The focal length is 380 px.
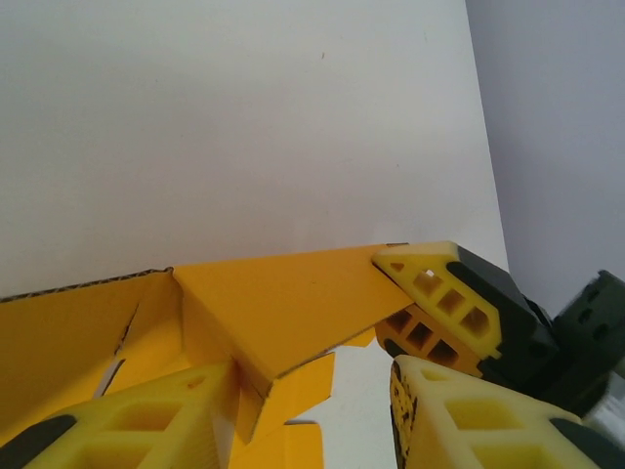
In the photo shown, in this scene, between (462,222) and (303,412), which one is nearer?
(303,412)

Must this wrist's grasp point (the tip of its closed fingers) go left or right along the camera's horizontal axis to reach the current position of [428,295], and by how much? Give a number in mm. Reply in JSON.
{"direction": "right", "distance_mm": 53}

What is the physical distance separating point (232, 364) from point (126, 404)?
0.081ft

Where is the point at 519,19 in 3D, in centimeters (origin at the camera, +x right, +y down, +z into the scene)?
(31.3, -32.1, 56.5)

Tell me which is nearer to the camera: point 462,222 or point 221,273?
point 221,273

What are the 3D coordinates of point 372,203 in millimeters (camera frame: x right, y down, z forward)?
(57, -28, 348)

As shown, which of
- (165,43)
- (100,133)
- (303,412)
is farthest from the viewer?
(303,412)

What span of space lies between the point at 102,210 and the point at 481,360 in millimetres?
186

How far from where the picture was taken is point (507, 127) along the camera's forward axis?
0.601 metres

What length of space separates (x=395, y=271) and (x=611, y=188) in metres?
0.506

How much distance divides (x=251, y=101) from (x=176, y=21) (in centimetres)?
6.2

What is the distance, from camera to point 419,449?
68mm

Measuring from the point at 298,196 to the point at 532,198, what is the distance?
0.475 metres

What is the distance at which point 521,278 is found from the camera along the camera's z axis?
624 millimetres

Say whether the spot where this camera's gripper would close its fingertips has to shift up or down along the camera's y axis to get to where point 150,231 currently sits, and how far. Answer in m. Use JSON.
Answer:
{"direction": "up", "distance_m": 0.036}

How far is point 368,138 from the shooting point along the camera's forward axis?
350 mm

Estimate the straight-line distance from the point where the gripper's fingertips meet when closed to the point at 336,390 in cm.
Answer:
22.3

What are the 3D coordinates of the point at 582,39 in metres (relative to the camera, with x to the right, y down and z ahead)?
(0.371, -0.264, 0.514)

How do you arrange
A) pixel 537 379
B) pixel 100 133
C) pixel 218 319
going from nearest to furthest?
pixel 218 319
pixel 537 379
pixel 100 133

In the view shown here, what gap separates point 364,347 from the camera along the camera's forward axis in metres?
0.326

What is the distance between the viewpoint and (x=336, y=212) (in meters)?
0.310

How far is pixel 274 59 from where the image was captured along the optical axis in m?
0.271

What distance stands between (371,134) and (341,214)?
0.090m

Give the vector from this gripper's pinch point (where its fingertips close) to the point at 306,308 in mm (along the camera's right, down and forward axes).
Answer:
(-3, -11, 28)

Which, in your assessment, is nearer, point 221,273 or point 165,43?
point 221,273

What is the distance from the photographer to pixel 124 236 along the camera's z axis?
0.190 metres

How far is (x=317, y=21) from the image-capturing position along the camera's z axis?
307 mm
